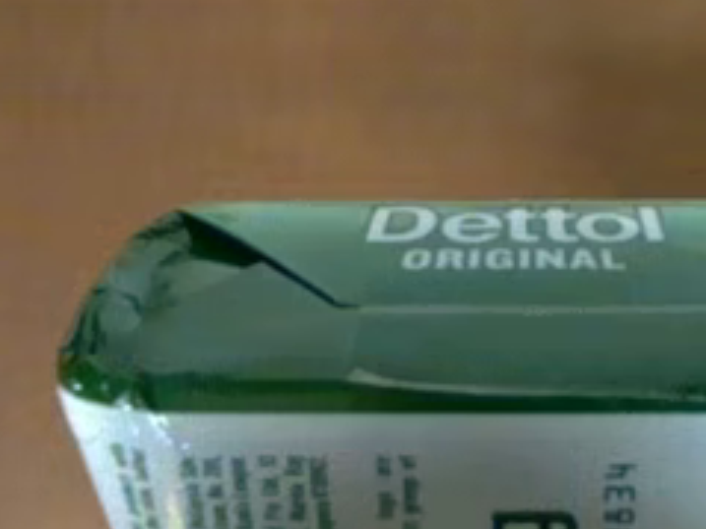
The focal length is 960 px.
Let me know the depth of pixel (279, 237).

I'd estimate 63 millimeters.

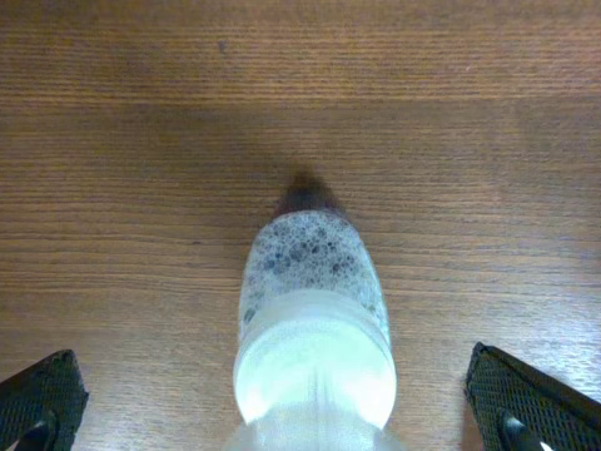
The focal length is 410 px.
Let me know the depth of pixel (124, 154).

I'd estimate 222 millimeters.

